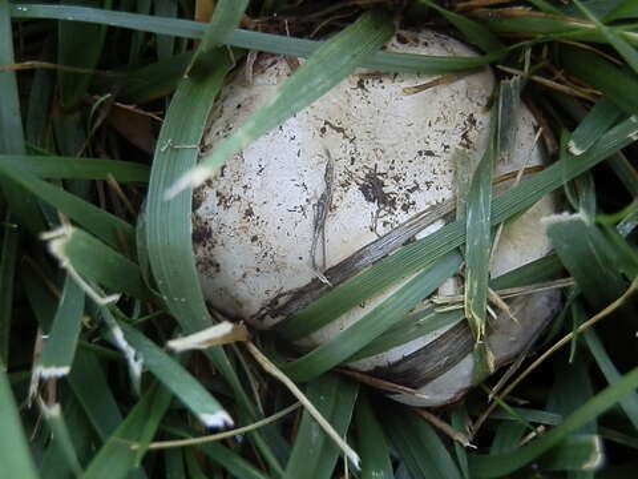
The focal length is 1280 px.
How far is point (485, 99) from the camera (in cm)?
28.2
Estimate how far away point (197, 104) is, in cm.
27.1
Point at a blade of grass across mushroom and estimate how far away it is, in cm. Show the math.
Location: (180, 226)
Opposite edges: (215, 11), (275, 470)
Apparent size = √((275 - 215)² + (470 - 11)²) = 463 px
Physical size ≈ 9.3 cm
Distance from the camera = focal length × physical size / apparent size = 1280 × 9.3 / 463 = 25.7 cm
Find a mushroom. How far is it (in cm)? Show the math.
Location: (360, 206)
Opposite edges: (204, 148), (557, 297)
Apparent size = √((557 - 204)² + (297 - 148)²) = 383 px
Physical size ≈ 8.1 cm
Distance from the camera = focal length × physical size / apparent size = 1280 × 8.1 / 383 = 27.1 cm
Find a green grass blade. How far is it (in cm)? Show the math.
Location: (299, 92)
Opposite edges: (166, 196), (387, 17)
Apparent size = √((387 - 166)² + (196 - 17)²) = 284 px
Physical size ≈ 5.6 cm
Distance from the camera = focal length × physical size / apparent size = 1280 × 5.6 / 284 = 25.2 cm
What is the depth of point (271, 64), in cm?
27.7
